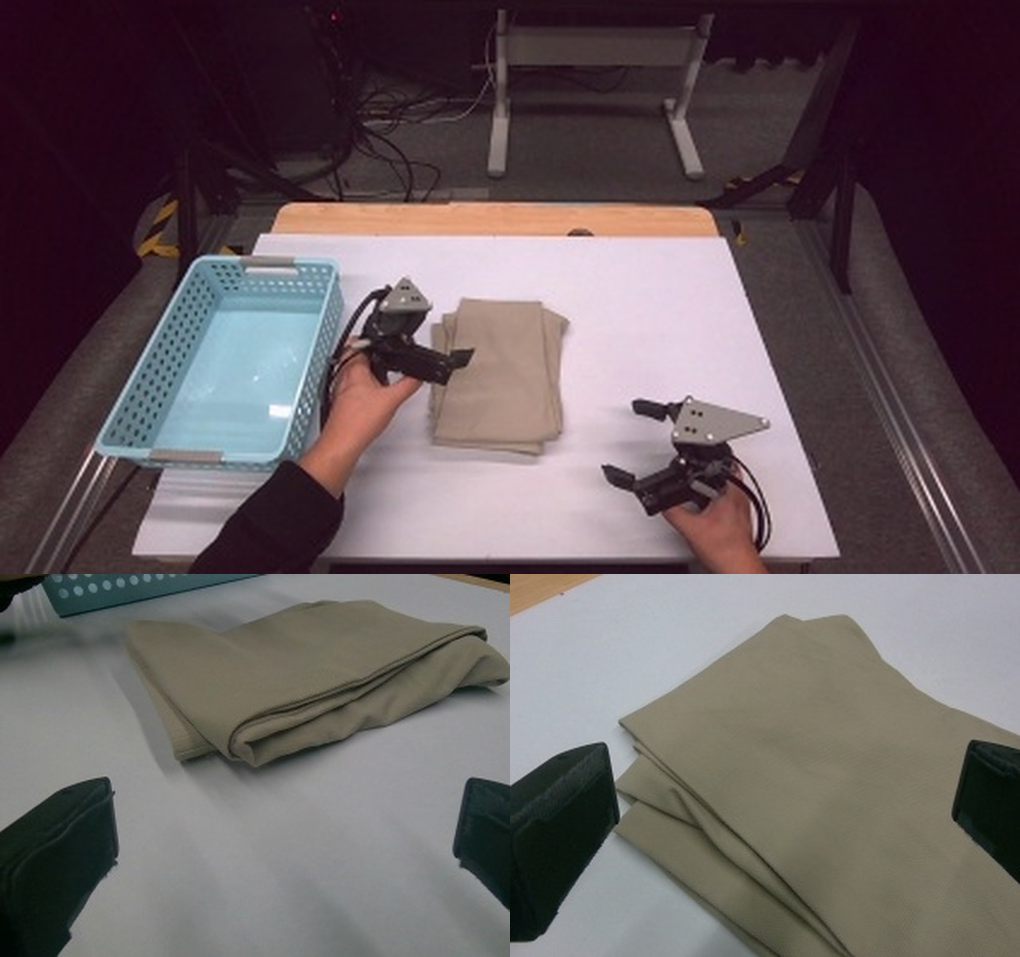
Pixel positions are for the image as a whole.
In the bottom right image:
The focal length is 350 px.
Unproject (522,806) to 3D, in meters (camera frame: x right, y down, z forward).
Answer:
(-0.043, 0.007, 0.060)

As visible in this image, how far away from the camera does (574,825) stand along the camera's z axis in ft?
0.23

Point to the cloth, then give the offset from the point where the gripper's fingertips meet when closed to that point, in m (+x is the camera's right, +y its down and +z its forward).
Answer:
(805,758), offset (0.013, -0.006, 0.069)

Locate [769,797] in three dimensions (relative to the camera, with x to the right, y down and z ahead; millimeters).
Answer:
(2, 16, 169)

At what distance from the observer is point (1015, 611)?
0.29 meters

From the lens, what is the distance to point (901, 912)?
141 mm

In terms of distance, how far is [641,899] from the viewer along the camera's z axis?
15.4 cm

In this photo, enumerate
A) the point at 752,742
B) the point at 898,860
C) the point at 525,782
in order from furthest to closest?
the point at 752,742
the point at 898,860
the point at 525,782

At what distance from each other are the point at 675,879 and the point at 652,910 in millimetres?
16

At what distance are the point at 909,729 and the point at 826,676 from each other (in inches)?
2.19

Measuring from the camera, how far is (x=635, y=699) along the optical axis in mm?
215

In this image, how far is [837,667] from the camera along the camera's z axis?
0.21 metres

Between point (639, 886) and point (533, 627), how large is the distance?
209 mm

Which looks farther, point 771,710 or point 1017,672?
point 1017,672

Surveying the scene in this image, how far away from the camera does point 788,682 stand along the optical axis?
20.5 cm

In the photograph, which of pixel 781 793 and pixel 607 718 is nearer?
pixel 781 793

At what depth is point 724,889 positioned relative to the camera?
0.15 metres

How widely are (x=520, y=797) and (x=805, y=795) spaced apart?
12.6 centimetres
